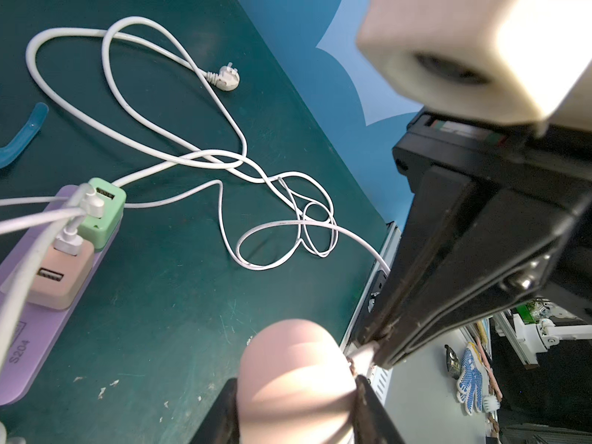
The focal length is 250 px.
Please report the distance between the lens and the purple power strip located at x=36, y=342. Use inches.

6.5

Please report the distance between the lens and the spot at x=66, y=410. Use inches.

7.1

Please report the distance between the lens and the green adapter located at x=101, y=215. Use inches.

7.1

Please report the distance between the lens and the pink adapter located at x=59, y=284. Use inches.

6.1

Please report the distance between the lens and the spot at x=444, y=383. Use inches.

21.8

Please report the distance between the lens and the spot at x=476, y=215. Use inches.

3.9

